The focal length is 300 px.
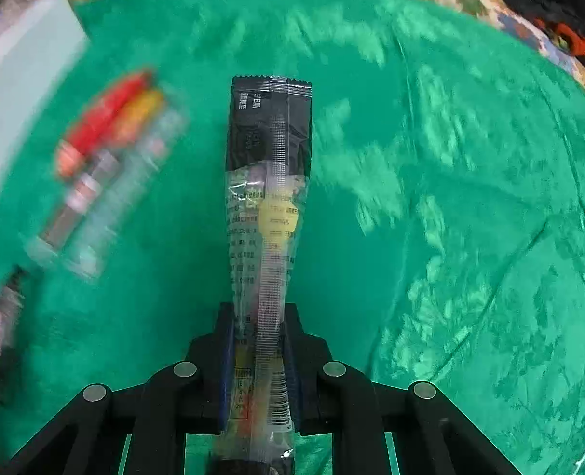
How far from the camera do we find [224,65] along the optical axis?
0.246m

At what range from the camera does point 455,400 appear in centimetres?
16.3

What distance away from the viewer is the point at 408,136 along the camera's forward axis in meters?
0.226

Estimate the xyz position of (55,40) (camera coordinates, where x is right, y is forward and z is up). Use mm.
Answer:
(-279, 216, 247)

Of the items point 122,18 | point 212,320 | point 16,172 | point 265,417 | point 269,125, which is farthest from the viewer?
point 122,18

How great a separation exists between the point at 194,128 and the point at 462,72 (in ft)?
0.987

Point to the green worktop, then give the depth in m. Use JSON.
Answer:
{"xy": [475, 206], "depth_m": 0.208}

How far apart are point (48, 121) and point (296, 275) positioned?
308 mm

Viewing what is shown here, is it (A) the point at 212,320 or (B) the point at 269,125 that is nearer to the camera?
(B) the point at 269,125

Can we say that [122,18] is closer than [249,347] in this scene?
No

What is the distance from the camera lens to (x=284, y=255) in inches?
4.00

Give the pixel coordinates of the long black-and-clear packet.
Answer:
[265,225]

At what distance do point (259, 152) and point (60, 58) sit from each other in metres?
0.358

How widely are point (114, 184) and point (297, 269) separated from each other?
0.144 meters

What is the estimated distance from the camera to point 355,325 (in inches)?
7.02

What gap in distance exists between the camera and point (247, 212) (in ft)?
0.336

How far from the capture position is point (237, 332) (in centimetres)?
9.6

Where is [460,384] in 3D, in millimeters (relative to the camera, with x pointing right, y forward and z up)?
(121, 166, -101)

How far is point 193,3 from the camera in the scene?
0.292 metres
